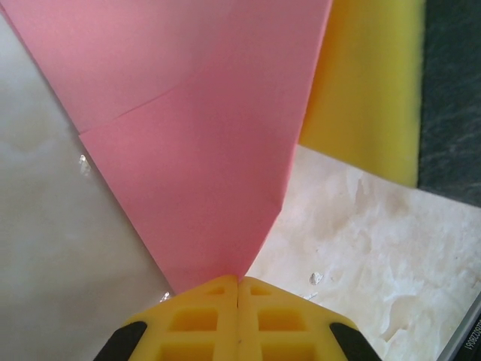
Horizontal and vertical move so the jaws point at the pink sheet at pixel column 183, row 93? Tell me briefly.
=> About 0.7 in left and 2.2 in up.
Along the gripper's forward direction, how far do the fingertips have left to the pink sheet at pixel column 183, row 93? Tell me briefly.
=> I'd say 1.1 in.
